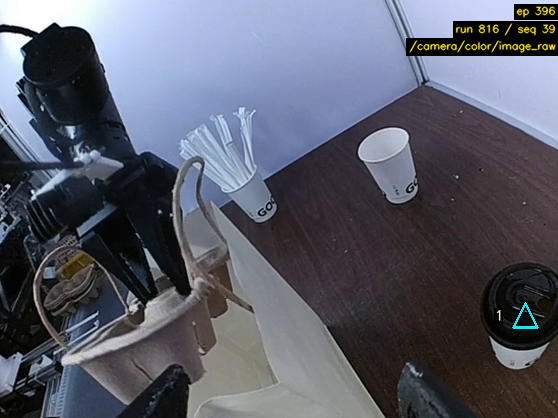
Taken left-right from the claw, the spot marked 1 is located 205 millimetres right.
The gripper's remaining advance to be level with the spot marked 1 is 119 millimetres.
